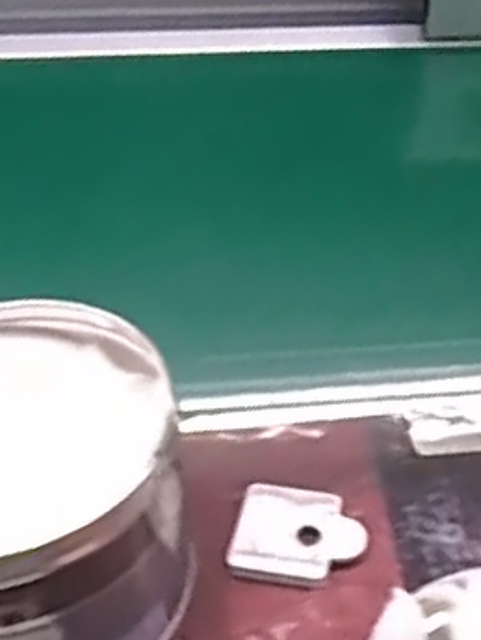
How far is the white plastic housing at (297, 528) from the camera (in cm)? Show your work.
Opposite edges: (231, 537), (368, 537)
True size ≈ 6.1 cm
Size in pixels = 368 - 231 = 137 px
Focal length ≈ 1060 px
Distance = focal length * true size / size in pixels = 1060 * 6.1 / 137 = 47.2 cm
